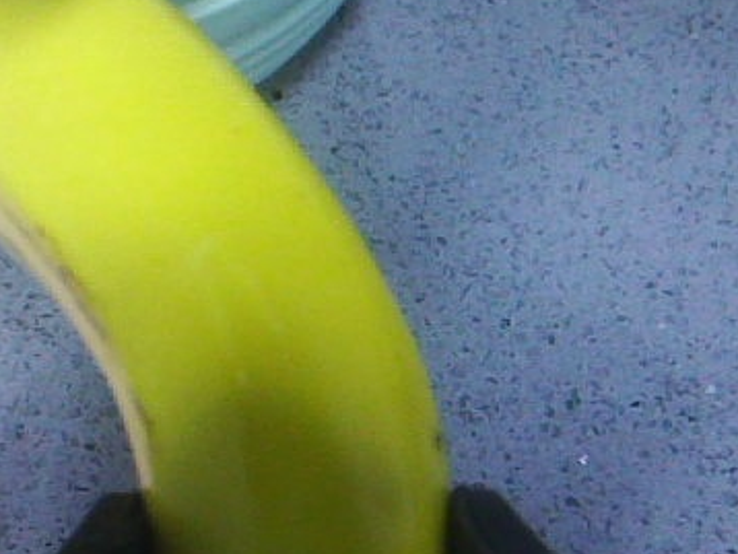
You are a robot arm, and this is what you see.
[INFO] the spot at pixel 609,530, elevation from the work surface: 0.0 in
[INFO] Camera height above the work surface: 9.9 in
